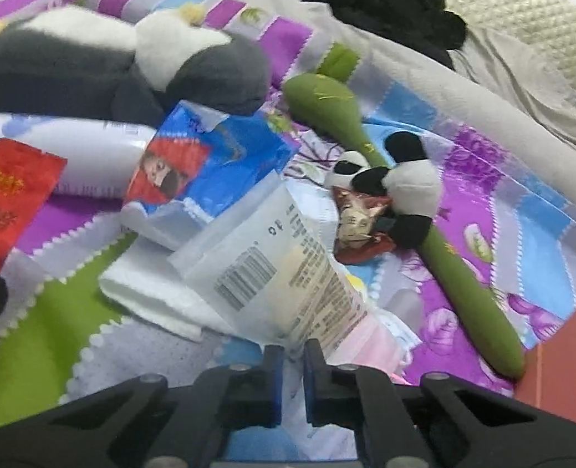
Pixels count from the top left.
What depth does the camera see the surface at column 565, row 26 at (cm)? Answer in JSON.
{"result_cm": 132.6}
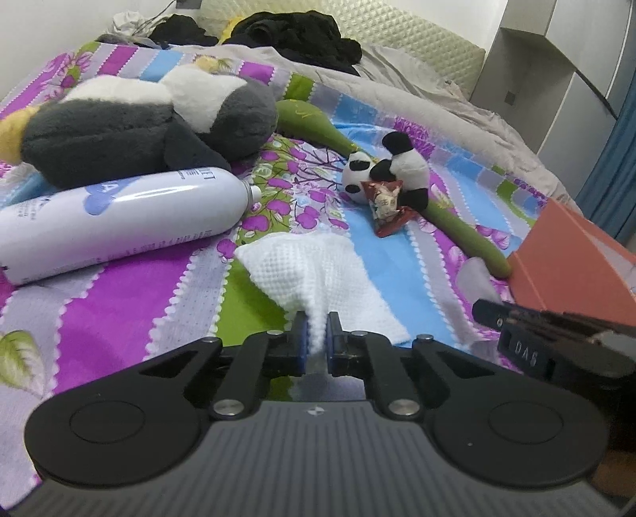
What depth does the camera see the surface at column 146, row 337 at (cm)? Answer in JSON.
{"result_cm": 14.8}
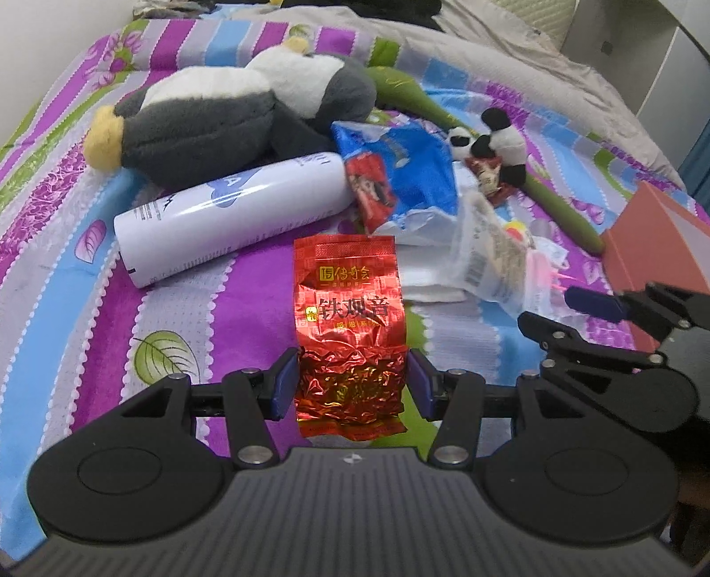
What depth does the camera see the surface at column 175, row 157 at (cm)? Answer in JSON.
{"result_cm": 22.5}
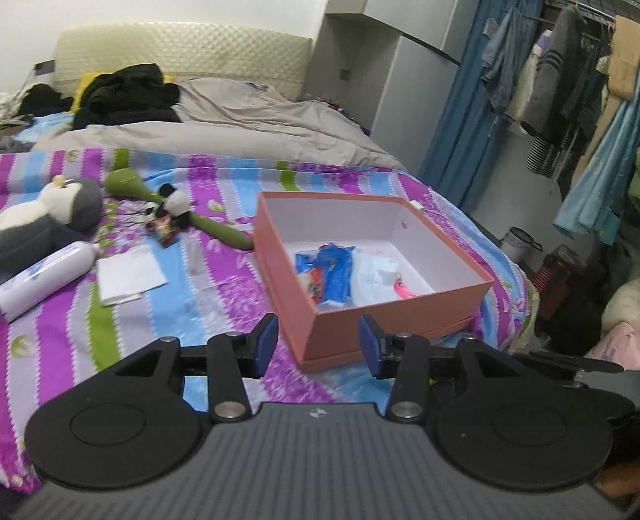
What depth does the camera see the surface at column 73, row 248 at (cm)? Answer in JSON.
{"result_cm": 39.5}
